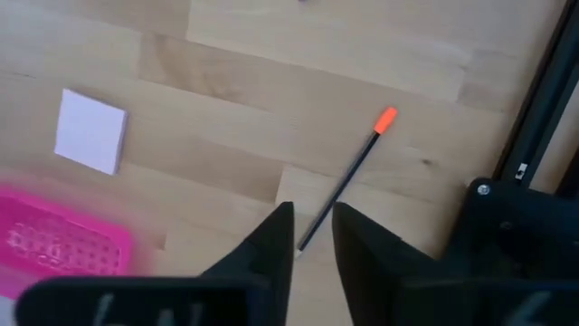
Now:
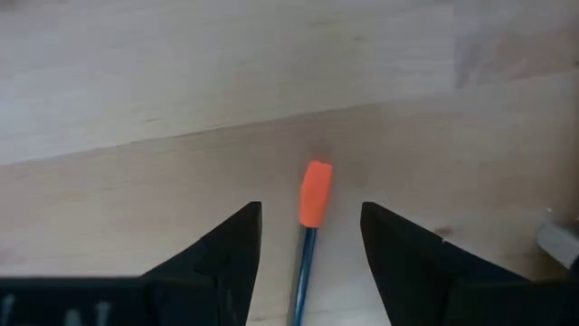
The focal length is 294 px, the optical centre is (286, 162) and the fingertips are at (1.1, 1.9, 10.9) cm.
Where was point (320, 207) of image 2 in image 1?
[386, 125]
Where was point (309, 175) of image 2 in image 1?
[387, 110]
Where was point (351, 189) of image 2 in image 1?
[402, 123]
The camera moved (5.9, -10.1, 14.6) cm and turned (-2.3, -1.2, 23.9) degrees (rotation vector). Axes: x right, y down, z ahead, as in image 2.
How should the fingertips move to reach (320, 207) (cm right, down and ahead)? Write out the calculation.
Same point in image 1: (386, 125)
Lens distortion: small
Without the rotation = (386, 125) rotated by (2.3, 1.2, -23.9) degrees = (367, 74)
Parallax in y = 74 − 207 = -133 px
Pixels from centre = 74 − 162 = -88 px
Depth = (focal length × move down − pixels from centre × move ahead) / parallax = (294 × (-10.1) − (-88) × 14.6) / (-133) = (-2969.4 − (-1284.8)) / (-133) = -1684.6 / (-133) = 12.7 cm
Right of the camera = (x − centre x) × depth / focal length = (320 − 286) × 12.7 / 294 = 1.5 cm
Down from the camera = (y − centre y) × depth / focal length = (207 − 162) × 12.7 / 294 = 1.9 cm
Offset = (right, down, depth) − fingertips = (1.5, 1.9, 12.7) − (1.1, 1.9, 10.9) = (0.4, 0.0, 1.8) cm
Would the fingertips close on that exact spot? no
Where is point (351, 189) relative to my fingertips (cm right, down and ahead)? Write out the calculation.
Same point in image 1: (402, 123)
Lens distortion: small
Without the rotation = (402, 123) rotated by (2.3, 1.2, -23.9) degrees = (381, 65)
Parallax in y = 65 − 189 = -124 px
Pixels from centre = 65 − 162 = -97 px
Depth = (focal length × move down − pixels from centre × move ahead) / parallax = (294 × (-10.1) − (-97) × 14.6) / (-124) = (-2969.4 − (-1416.2)) / (-124) = -1553.2 / (-124) = 12.5 cm
Right of the camera = (x − centre x) × depth / focal length = (351 − 286) × 12.5 / 294 = 2.8 cm
Down from the camera = (y − centre y) × depth / focal length = (189 − 162) × 12.5 / 294 = 1.1 cm
Offset = (right, down, depth) − fingertips = (2.8, 1.1, 12.5) − (1.1, 1.9, 10.9) = (1.7, -0.8, 1.6) cm
Would the fingertips close on that exact spot? no
